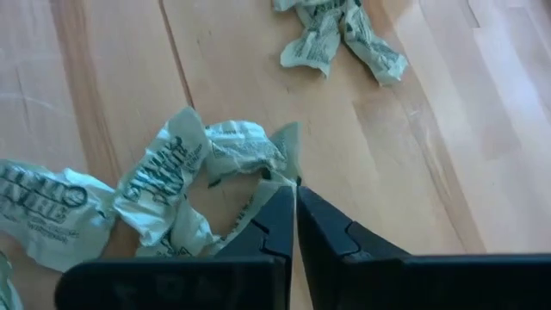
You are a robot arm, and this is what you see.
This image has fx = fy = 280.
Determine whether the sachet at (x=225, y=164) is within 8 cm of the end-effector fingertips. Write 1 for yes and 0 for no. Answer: 1
